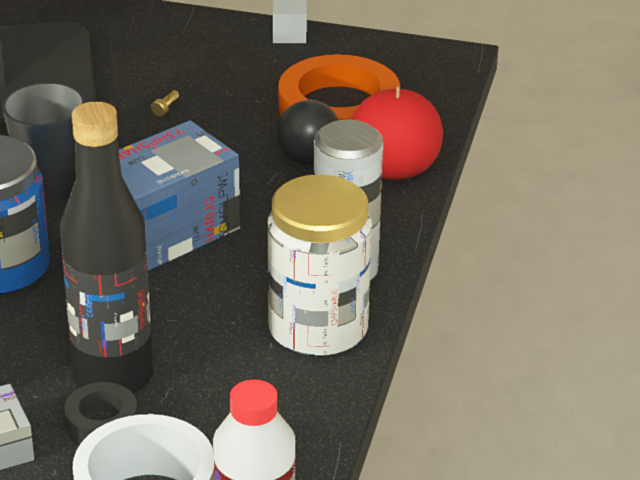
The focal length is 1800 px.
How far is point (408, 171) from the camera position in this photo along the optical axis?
1.544 metres

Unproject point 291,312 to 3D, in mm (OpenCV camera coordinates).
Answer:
(-21, 55, 1355)

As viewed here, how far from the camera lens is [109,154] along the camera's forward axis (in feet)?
4.044

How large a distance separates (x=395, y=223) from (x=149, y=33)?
0.393 meters

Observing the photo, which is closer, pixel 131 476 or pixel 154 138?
pixel 131 476

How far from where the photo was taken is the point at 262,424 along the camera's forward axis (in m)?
1.147

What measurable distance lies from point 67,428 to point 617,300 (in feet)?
5.329

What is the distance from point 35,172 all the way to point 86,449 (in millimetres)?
275

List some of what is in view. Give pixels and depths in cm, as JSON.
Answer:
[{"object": "cup", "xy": [46, 131], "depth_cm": 148.7}, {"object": "ball", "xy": [302, 128], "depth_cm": 155.5}]

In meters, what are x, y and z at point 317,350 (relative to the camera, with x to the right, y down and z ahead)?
(-0.002, 0.084, 1.370)

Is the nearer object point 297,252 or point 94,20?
point 297,252

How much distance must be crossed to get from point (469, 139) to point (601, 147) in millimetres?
1532

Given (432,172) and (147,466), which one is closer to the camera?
(147,466)

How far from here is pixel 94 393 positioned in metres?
1.316

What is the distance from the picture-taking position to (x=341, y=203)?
133.1cm

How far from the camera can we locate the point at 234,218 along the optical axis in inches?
59.15

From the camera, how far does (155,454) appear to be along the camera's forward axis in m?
1.262

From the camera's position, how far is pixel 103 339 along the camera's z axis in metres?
1.305
